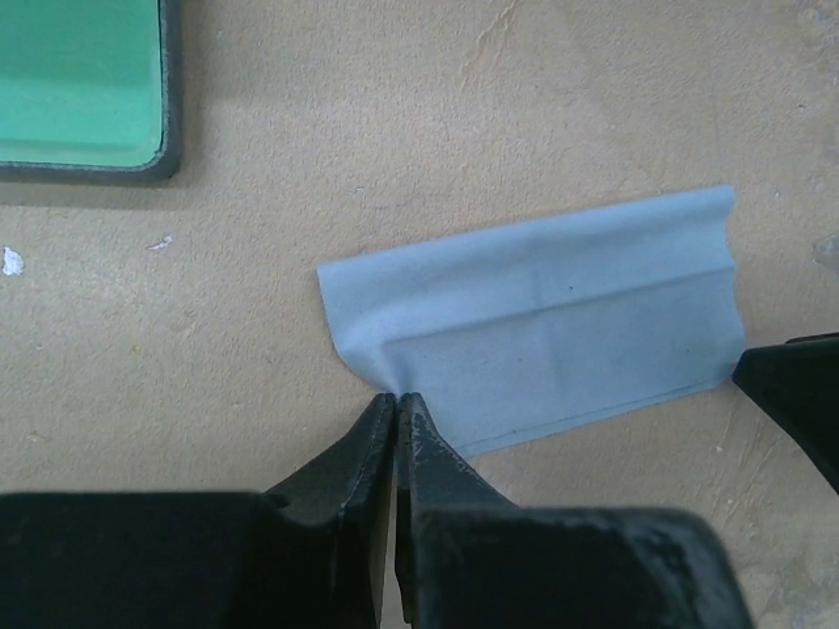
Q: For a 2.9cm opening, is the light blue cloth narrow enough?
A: No
